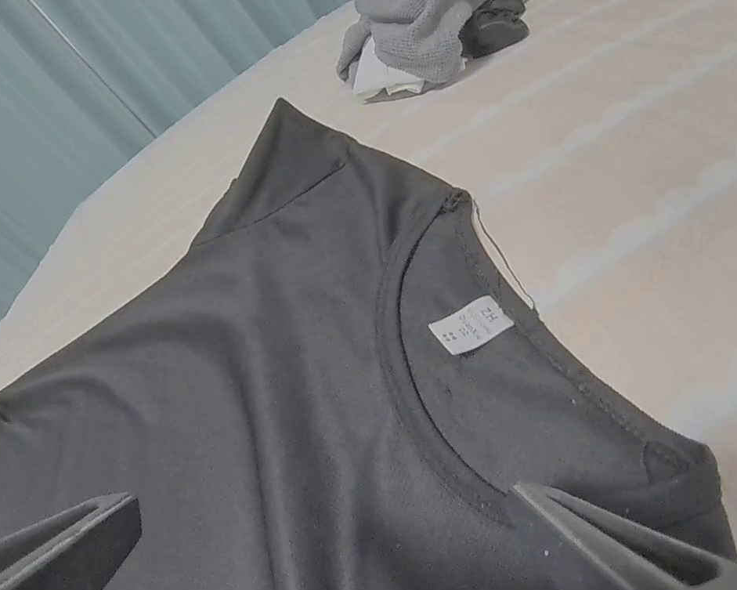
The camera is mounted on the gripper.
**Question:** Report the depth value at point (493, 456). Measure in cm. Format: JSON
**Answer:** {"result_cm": 14.0}

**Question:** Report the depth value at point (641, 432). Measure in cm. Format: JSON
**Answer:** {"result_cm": 12.0}

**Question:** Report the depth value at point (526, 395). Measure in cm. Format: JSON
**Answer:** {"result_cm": 14.9}

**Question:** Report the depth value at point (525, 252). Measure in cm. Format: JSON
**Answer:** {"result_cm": 19.3}

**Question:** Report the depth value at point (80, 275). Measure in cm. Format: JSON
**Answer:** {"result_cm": 58.5}

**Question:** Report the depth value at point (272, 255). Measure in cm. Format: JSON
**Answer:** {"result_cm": 28.9}

